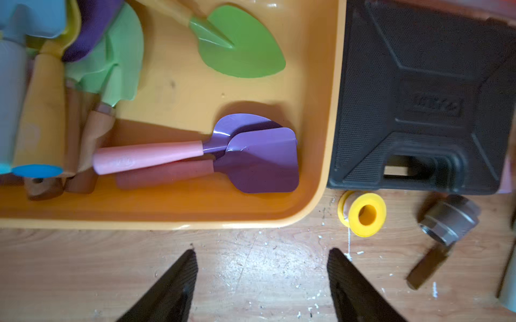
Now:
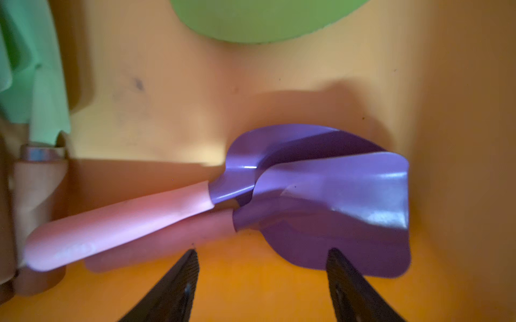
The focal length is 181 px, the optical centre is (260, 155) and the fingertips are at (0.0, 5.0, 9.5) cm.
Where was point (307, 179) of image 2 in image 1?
[253, 142]
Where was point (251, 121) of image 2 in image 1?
[229, 111]
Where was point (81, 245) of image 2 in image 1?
[127, 160]
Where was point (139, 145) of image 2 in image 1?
[163, 116]
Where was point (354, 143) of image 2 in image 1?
[275, 125]
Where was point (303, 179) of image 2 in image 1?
[251, 142]
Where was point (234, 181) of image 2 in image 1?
[216, 142]
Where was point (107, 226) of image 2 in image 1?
[143, 150]
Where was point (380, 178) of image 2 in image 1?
[284, 141]
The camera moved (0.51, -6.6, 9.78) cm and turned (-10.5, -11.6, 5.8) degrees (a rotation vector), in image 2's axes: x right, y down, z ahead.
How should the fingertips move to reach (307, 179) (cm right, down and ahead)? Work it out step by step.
In image 1: (253, 142)
Lens distortion: small
Corrected for the turn = (253, 142) rotated by (10.5, 11.6, -5.8) degrees = (287, 106)
Shift in y = 106 - 179 = -73 px
Pixels from centre = 106 - 155 = -49 px
Depth = (focal length · move down - pixels from centre · move ahead) / shift = (181 · (-6.6) - (-49) · 9.78) / (-73) = (-1194.6 - (-479.22)) / (-73) = -715.38 / (-73) = 9.8 cm
Right of the camera = (x - centre x) · depth / focal length = (307 - 260) · 9.8 / 181 = 2.5 cm
Down from the camera = (y - centre y) · depth / focal length = (179 - 155) · 9.8 / 181 = 1.3 cm
From the fingertips = (right, down, depth) - fingertips = (2.5, 1.3, 9.8) - (0.0, 5.0, 9.5) = (2.5, -3.7, 0.3) cm
Between the fingers? no
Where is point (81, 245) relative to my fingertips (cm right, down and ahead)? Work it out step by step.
In image 1: (127, 160)
Lens distortion: small
Corrected for the turn = (127, 160) rotated by (10.5, 11.6, -5.8) degrees = (176, 138)
Shift in y = 138 - 245 = -107 px
Pixels from centre = 138 - 155 = -17 px
Depth = (focal length · move down - pixels from centre · move ahead) / shift = (181 · (-6.6) - (-17) · 9.78) / (-107) = (-1194.6 - (-166.26)) / (-107) = -1028.34 / (-107) = 9.6 cm
Right of the camera ≈ -9.6 cm
Down from the camera ≈ 4.4 cm
From the fingertips = (right, down, depth) - fingertips = (-9.6, 4.4, 9.6) - (0.0, 5.0, 9.5) = (-9.6, -0.6, 0.1) cm
Between the fingers? no
